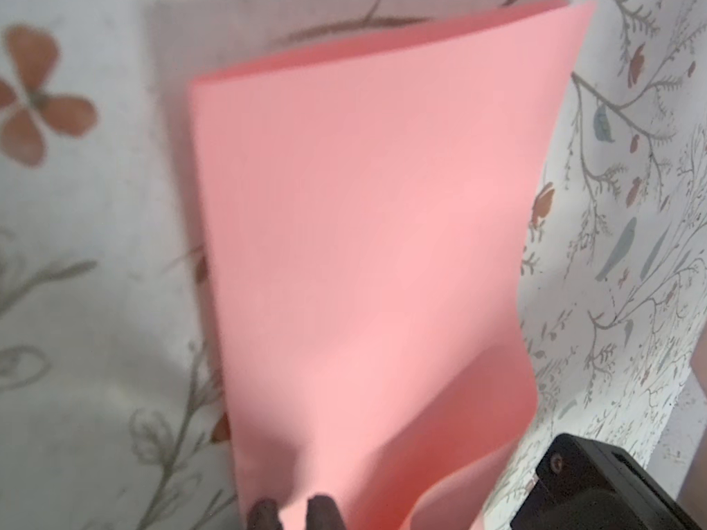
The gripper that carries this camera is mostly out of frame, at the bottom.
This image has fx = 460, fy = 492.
Query: What is the projected distance from the fingertips to the pink paper seen at (x=372, y=145) along the approach direction (m)? Format: JSON
Result: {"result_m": 0.014}
Query: For the pink paper seen at (x=372, y=145), give the up-or-down offset from the gripper's boresight in the wrist image. Report lengths in m. Format: JSON Positive means down.
Result: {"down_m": -0.069}
Query: Would lining up on the pink paper seen at (x=372, y=145) mean heading right? Format: JSON
Result: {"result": true}
